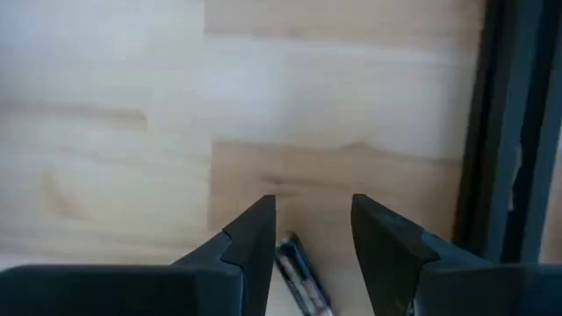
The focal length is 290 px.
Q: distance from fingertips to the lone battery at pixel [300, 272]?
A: 0.034 m
